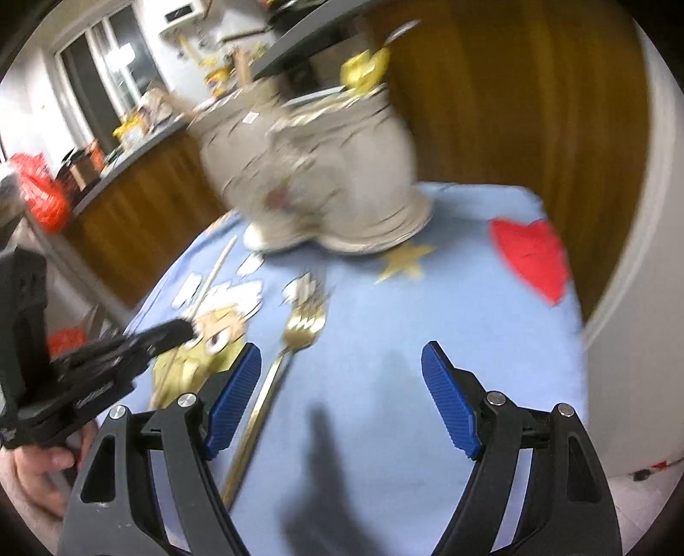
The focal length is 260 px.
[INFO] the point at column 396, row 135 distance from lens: 14.5 centimeters.
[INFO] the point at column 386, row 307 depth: 16.7 centimeters.
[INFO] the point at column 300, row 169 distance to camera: 15.3 centimeters.
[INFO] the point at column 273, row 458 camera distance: 11.8 centimeters.
